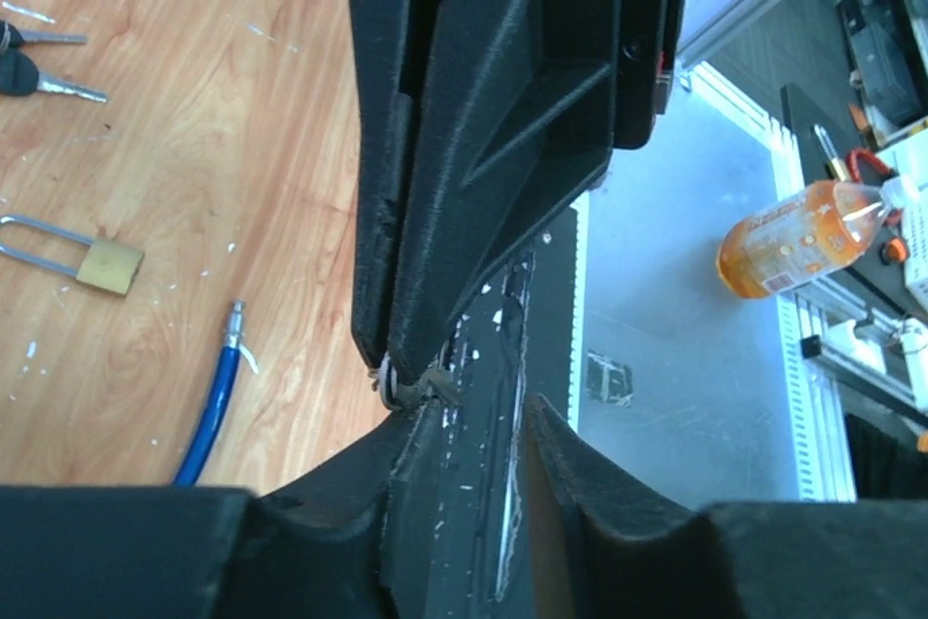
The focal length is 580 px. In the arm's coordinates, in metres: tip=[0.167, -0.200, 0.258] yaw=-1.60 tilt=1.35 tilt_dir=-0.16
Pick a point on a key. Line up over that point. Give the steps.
Key: pixel (8, 73)
Going straight down, the gripper lands at: (267, 507)
Error right in the picture ≈ -0.192 m
Error up in the picture ≈ 0.224 m
Picture right, in the arm's axes = (cos(yaw), sin(yaw)) = (cos(-1.60), sin(-1.60)) = (-0.029, -1.000)
Picture up, in the arm's axes = (-sin(yaw), cos(yaw)) = (1.000, -0.029)
Move = error right · picture right + error up · picture up = -0.192 · (-0.029, -1.000) + 0.224 · (1.000, -0.029) = (0.230, 0.186) m
New position = tip + move = (0.167, -0.200) + (0.230, 0.186) = (0.397, -0.014) m
Distance to move = √(0.230² + 0.186²) = 0.296 m
Lined up before the move (within 0.02 m)? 0.296 ≥ 0.02, so no
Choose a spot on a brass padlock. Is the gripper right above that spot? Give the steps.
Brass padlock: pixel (106, 272)
Going straight down, the gripper lands at: (267, 507)
Error right in the picture ≈ -0.114 m
Error up in the picture ≈ 0.118 m
Picture right, in the arm's axes = (cos(yaw), sin(yaw)) = (cos(-1.60), sin(-1.60)) = (-0.029, -1.000)
Picture up, in the arm's axes = (-sin(yaw), cos(yaw)) = (1.000, -0.029)
Move = error right · picture right + error up · picture up = -0.114 · (-0.029, -1.000) + 0.118 · (1.000, -0.029) = (0.121, 0.111) m
New position = tip + move = (0.167, -0.200) + (0.121, 0.111) = (0.288, -0.089) m
Distance to move = √(0.121² + 0.111²) = 0.164 m
Lined up (within 0.02 m)? 0.164 ≥ 0.02, so no
